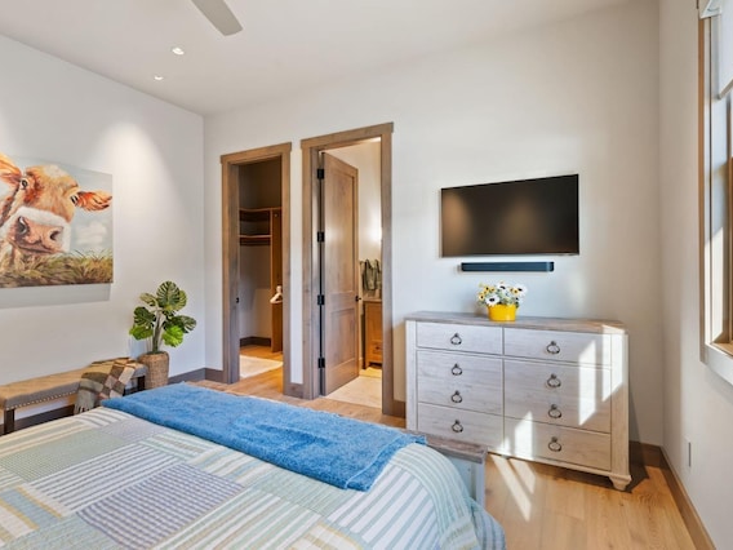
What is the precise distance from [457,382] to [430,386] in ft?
0.65

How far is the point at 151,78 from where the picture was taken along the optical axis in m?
3.41

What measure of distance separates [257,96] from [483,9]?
2.26m

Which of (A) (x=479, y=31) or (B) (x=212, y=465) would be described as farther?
(A) (x=479, y=31)

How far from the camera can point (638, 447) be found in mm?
2386

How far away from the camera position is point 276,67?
3.22 m

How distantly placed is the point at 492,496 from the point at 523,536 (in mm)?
318

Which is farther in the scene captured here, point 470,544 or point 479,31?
point 479,31

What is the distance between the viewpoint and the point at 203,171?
14.1ft

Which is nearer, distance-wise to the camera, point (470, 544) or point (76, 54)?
point (470, 544)

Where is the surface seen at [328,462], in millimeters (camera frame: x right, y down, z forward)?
(-120, 592, 1179)

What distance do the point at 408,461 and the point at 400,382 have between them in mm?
1919

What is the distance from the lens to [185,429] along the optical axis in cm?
147

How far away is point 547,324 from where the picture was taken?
226cm

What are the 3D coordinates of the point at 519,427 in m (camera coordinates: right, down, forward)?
(0.96, 0.96, 2.33)

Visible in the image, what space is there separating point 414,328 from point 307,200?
1.72 metres

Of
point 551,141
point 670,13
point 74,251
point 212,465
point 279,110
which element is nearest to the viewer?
point 212,465

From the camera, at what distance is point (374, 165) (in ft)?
17.2

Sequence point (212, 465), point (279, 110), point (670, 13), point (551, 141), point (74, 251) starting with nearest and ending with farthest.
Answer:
point (212, 465), point (670, 13), point (551, 141), point (74, 251), point (279, 110)

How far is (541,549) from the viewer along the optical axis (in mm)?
1657

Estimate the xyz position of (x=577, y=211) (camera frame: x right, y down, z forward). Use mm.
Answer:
(1438, -435, 2532)

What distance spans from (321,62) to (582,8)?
1.93m

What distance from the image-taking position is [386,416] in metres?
3.16
